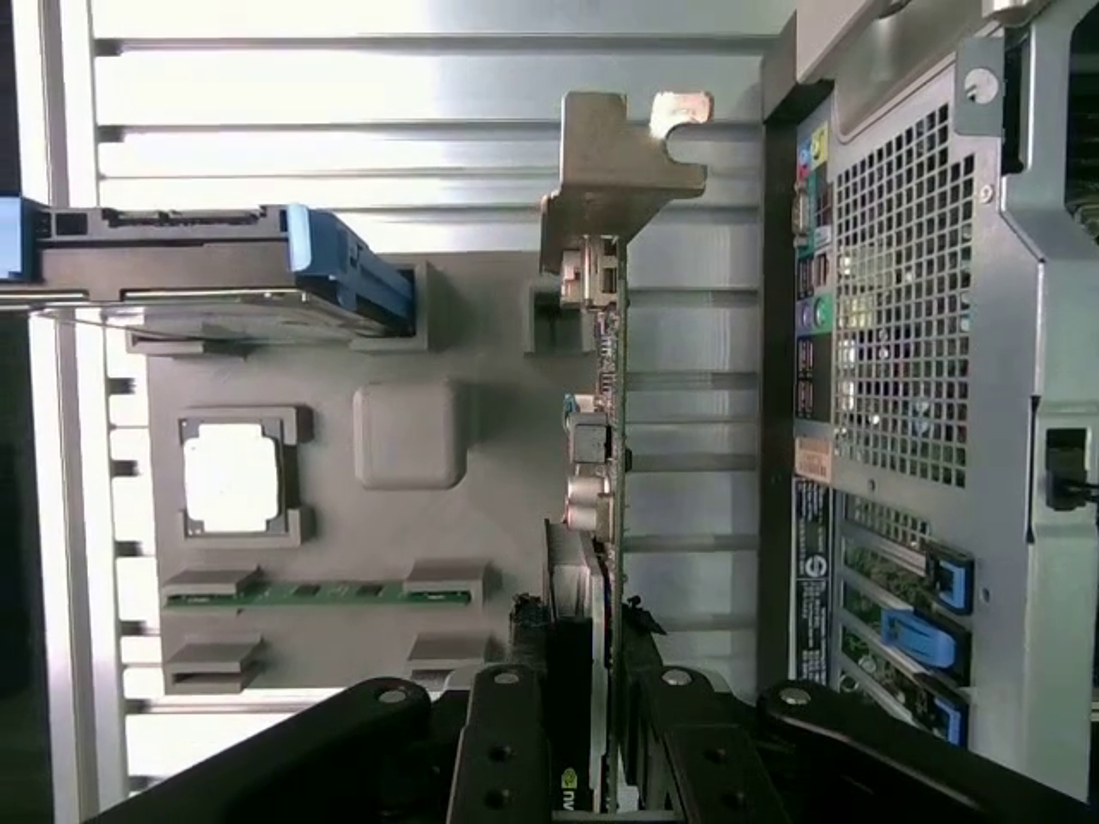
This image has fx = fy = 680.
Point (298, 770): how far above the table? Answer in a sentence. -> Its height is 247 millimetres.
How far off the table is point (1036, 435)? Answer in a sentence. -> Its height is 168 millimetres.
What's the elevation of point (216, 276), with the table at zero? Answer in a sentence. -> It's 157 millimetres up.
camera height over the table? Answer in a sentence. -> The camera is at 327 millimetres.
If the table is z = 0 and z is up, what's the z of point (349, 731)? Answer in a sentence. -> Its height is 240 millimetres.
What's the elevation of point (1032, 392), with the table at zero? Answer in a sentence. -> Its height is 168 millimetres.
